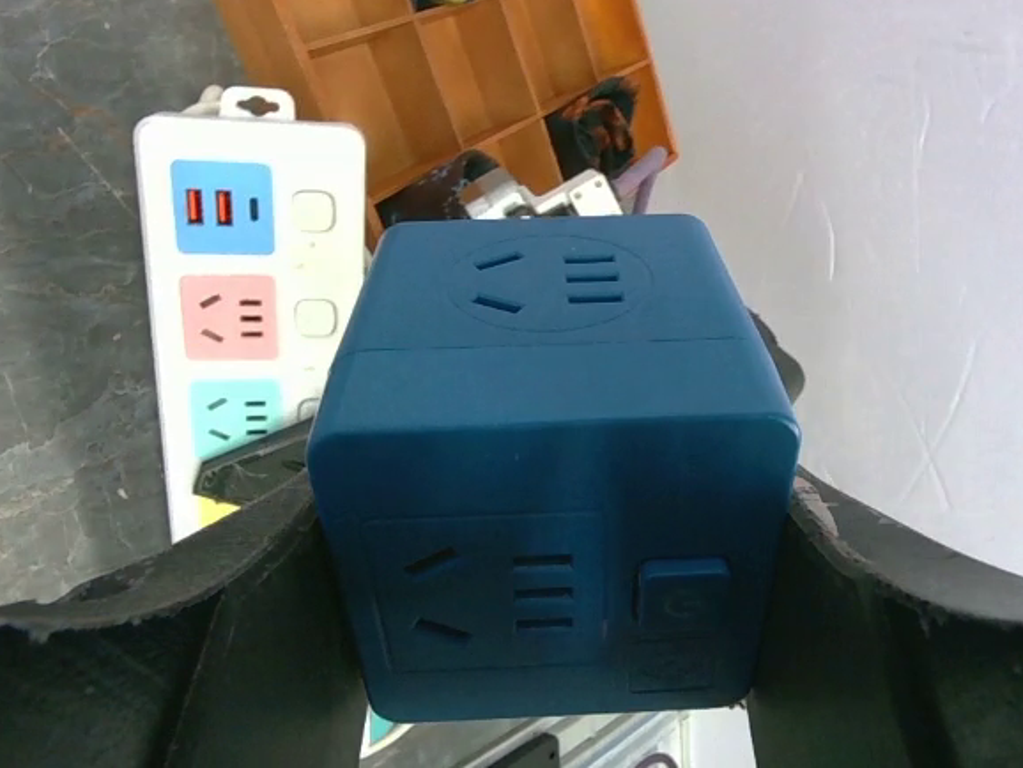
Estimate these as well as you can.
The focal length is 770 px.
The blue cube plug has a width of 2.3 inches.
